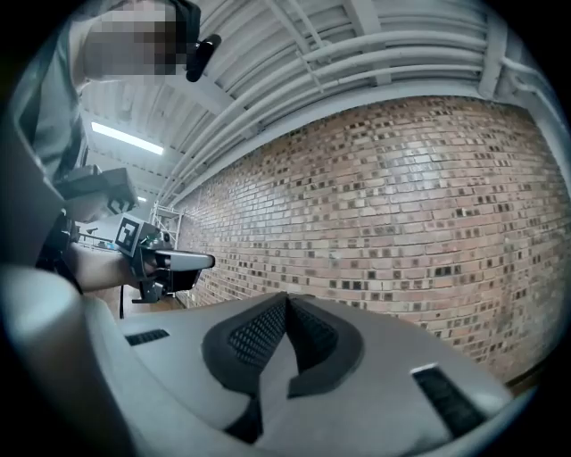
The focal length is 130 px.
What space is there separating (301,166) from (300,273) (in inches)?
33.20

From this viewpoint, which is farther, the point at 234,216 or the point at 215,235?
the point at 215,235

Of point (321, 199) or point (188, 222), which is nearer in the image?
point (321, 199)

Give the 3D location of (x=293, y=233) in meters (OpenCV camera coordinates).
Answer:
(0.050, 0.050, 0.989)

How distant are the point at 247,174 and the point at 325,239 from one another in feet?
3.794

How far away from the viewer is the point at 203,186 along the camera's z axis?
7.154ft

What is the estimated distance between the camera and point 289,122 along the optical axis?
4.171ft

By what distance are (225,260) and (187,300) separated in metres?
1.452

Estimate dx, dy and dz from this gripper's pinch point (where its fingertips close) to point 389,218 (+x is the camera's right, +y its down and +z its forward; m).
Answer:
(0.594, -0.101, 0.551)

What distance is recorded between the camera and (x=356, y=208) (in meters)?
0.773

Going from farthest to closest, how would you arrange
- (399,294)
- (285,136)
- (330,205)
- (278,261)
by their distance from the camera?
1. (285,136)
2. (278,261)
3. (330,205)
4. (399,294)

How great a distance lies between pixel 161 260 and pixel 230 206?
4.748ft

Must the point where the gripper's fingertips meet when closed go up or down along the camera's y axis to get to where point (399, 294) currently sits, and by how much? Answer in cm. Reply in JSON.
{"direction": "down", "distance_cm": 31.4}

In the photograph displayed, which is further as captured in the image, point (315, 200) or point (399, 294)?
point (315, 200)

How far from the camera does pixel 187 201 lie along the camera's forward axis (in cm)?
262.8

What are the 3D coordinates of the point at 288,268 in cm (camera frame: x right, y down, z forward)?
(1.7, 30.1, 95.1)

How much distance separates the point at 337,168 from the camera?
88.5cm

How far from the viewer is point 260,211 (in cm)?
122.4

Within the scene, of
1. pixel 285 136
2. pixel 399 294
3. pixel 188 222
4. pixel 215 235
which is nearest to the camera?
pixel 399 294

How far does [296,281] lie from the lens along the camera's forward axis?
2.945 ft

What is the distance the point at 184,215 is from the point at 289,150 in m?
2.730

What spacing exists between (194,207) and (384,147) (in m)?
2.896

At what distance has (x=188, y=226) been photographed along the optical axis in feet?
7.427

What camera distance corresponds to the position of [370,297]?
0.632 m

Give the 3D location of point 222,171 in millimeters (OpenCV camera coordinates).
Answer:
(-972, -839, 1864)

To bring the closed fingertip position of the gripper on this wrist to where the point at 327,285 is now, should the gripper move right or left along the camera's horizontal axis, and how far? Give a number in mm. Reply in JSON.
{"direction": "right", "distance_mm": 265}

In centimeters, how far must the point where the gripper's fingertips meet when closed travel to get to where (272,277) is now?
97.3
